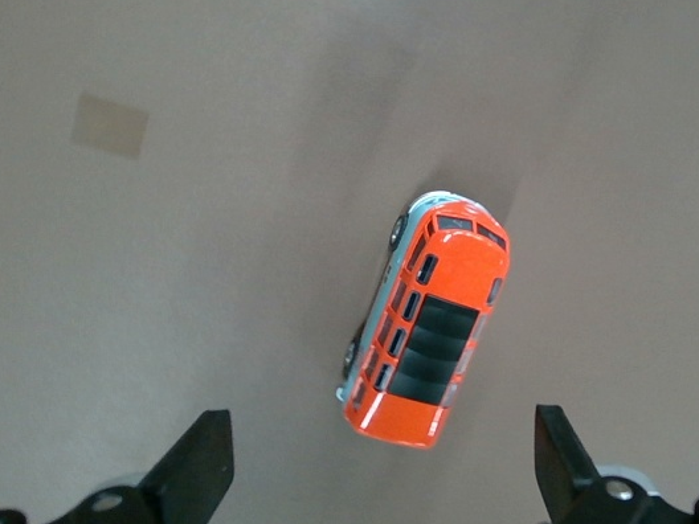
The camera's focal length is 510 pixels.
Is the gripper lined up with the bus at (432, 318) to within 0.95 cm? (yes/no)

no

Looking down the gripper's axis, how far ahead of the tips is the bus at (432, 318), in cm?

7.1 cm

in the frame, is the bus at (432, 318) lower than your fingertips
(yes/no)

no

